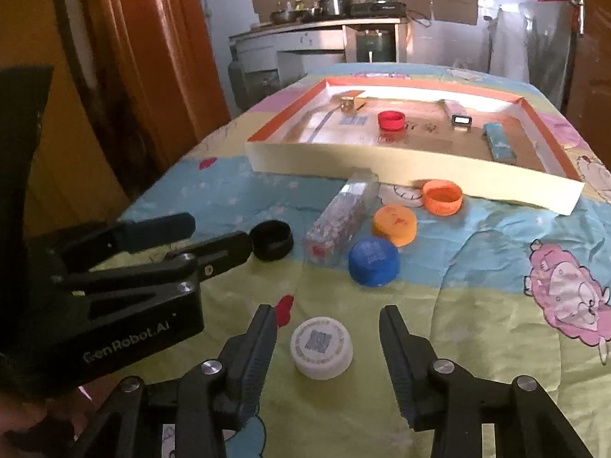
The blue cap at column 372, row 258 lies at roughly 15.8 cm from the camera.
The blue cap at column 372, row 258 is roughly 2.9 cm across.
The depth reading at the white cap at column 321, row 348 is 11.7 cm.
